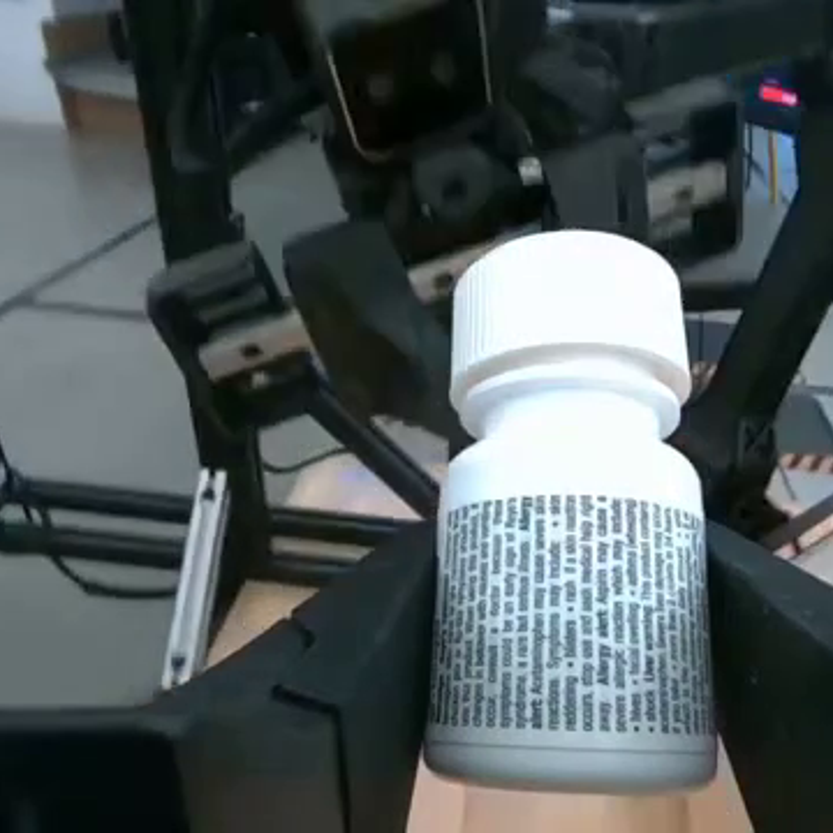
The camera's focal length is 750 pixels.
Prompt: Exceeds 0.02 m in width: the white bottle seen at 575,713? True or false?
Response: True.

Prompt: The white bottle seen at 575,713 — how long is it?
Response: In the real world, the longest dimension of the white bottle seen at 575,713 is about 0.07 m.

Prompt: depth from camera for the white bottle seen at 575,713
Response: The distance from the camera to the white bottle seen at 575,713 comes out to 0.08 m.

